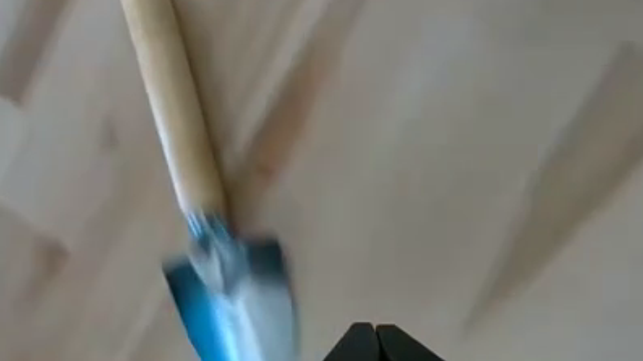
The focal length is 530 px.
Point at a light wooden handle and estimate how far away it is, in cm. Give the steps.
Pixel: (149, 13)
Endpoints: (147, 95), (194, 82)
Size in pixels = sqrt((194 - 147)^2 + (95 - 82)^2) = 49 px
Actual size: about 1.7 cm
Depth = focal length * actual size / size in pixels = 530 * 1.7 / 49 = 18.4 cm
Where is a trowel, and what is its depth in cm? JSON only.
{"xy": [229, 279], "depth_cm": 19.8}
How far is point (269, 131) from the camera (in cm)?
19.5
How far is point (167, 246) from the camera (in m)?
0.207
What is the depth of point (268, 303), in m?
0.200
